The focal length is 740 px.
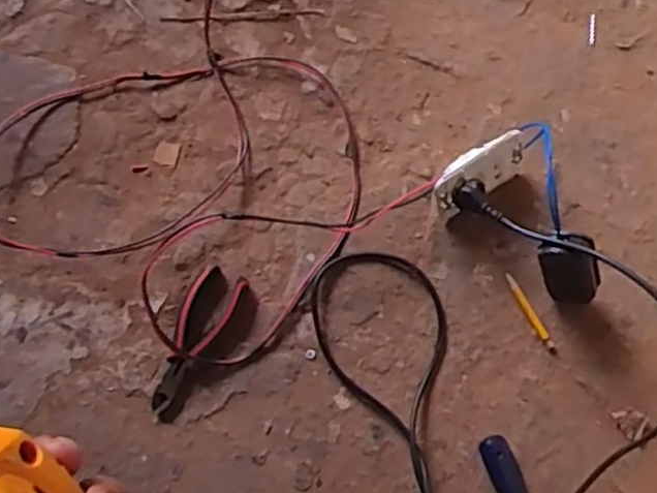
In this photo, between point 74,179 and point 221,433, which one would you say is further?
point 74,179

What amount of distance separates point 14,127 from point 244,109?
260mm

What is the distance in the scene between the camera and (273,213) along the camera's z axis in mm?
824

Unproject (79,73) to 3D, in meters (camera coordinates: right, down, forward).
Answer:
(-0.297, -0.206, 0.895)

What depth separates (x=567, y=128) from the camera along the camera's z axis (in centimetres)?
83.2

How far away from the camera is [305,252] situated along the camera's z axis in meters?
0.803

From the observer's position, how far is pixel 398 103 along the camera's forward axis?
855mm

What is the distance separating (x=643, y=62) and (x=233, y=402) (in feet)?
1.983

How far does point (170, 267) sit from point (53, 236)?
0.473 ft

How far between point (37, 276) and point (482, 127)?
51.9cm

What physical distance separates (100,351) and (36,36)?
1.306 feet

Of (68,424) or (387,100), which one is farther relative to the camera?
(387,100)

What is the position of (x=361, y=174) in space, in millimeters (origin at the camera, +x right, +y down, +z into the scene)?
(36, -81, 826)

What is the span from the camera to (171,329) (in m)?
0.806

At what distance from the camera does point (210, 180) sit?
842mm

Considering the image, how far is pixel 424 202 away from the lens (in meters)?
0.814

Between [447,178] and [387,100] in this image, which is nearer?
[447,178]

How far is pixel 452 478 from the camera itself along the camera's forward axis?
0.740 m

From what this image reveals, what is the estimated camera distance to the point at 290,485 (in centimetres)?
73.7

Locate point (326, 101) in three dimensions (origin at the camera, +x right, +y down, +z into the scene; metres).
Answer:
(-0.002, -0.167, 0.857)

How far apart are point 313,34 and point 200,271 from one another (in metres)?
0.312
